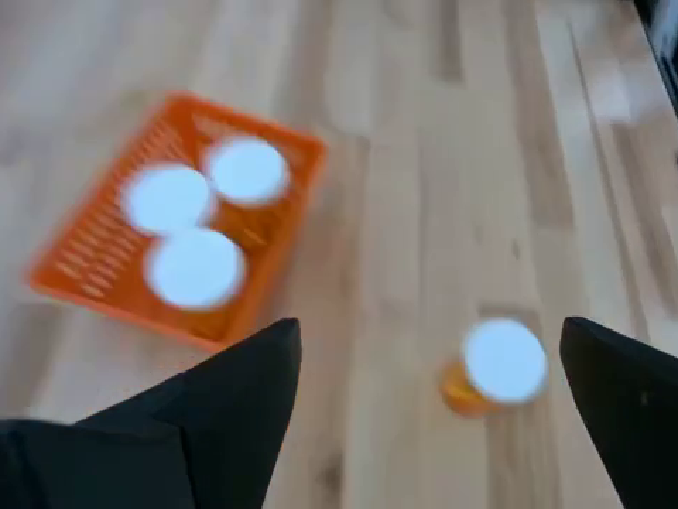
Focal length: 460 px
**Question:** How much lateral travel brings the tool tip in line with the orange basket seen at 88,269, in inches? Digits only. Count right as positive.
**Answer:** -7.4

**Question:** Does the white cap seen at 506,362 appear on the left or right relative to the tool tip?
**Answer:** right

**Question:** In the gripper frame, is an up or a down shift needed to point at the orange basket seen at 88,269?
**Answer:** down

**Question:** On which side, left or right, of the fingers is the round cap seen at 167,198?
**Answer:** left

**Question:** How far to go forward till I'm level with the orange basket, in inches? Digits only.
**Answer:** 5.8

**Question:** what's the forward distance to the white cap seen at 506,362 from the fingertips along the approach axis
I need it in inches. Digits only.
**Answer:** 4.4

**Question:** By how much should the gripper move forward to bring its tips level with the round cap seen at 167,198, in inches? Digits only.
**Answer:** 5.9

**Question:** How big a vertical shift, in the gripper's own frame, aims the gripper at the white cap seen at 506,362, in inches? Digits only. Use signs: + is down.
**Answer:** 3.1

